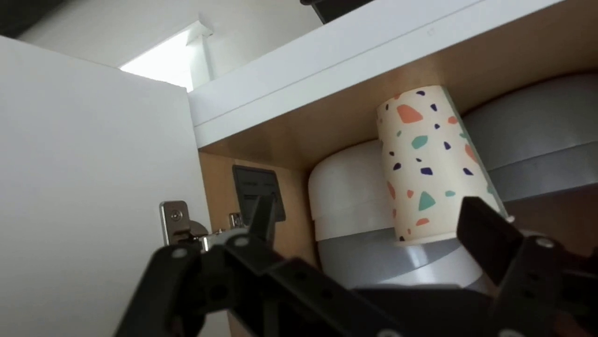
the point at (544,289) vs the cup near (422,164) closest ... the point at (544,289)
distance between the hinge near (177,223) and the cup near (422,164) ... 17.5 cm
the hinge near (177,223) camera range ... 23.1 cm
